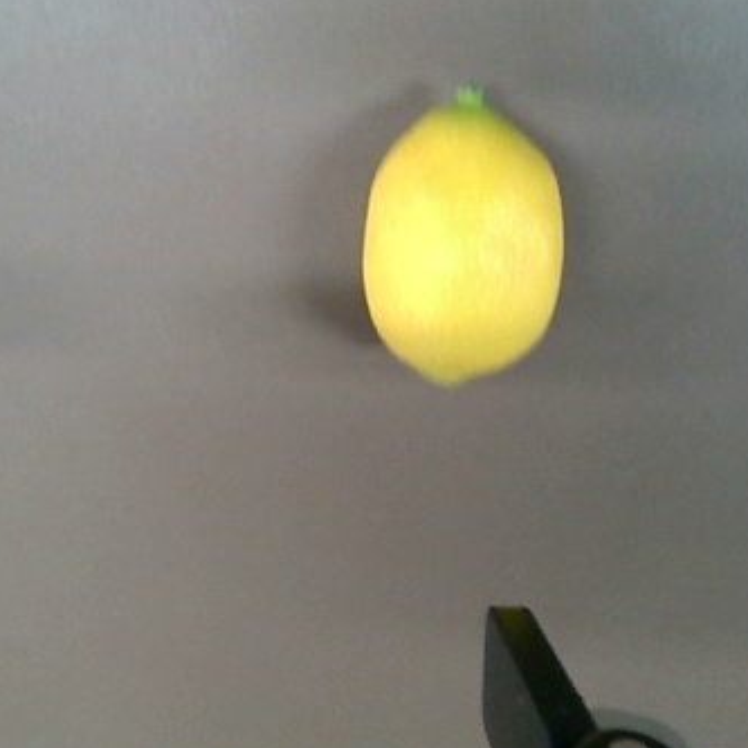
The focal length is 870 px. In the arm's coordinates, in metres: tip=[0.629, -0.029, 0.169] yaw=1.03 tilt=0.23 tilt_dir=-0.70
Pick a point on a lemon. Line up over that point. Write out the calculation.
Lemon: at (466, 207)
Where the gripper would land: (274, 342)
Error right in the picture ≈ 0.060 m
Error up in the picture ≈ 0.062 m
Picture right, in the arm's axes = (cos(yaw), sin(yaw)) = (cos(1.03), sin(1.03)) = (0.515, 0.857)
Picture up, in the arm's axes = (-sin(yaw), cos(yaw)) = (-0.857, 0.515)
Move = error right × picture right + error up × picture up = 0.060 × (0.515, 0.857) + 0.062 × (-0.857, 0.515) = (-0.022, 0.083) m
New position = tip + move = (0.629, -0.029) + (-0.022, 0.083) = (0.607, 0.054) m
Length of the move = √((-0.022)² + 0.083²) = 0.086 m
Lined up before the move (within 0.02 m)? 0.086 ≥ 0.02, so no
